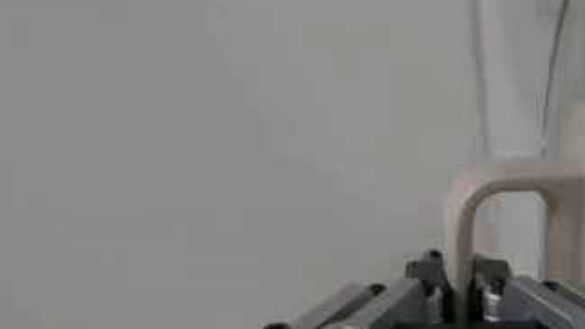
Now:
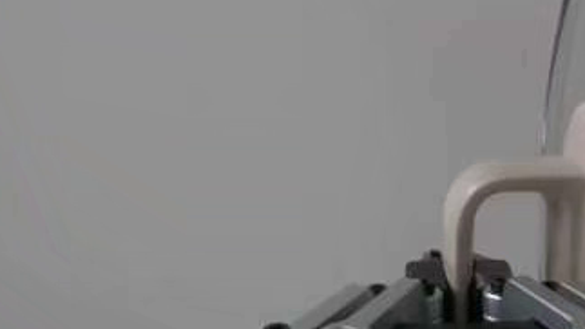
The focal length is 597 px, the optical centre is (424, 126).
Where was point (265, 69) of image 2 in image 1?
out of view
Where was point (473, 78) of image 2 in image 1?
out of view
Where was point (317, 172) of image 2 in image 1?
out of view
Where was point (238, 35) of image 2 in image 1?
out of view
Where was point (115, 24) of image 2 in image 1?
out of view
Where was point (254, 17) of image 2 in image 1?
out of view
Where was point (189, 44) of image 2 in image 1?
out of view
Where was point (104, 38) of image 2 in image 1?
out of view
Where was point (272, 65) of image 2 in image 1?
out of view
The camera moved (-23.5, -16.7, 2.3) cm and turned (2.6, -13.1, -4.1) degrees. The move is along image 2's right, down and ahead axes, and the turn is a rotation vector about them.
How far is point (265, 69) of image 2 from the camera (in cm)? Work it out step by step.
In image 1: out of view, so can't triangulate
Estimated depth ≈ 59.0 cm
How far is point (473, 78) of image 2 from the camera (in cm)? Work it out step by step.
In image 1: out of view, so can't triangulate
Estimated depth ≈ 56.9 cm
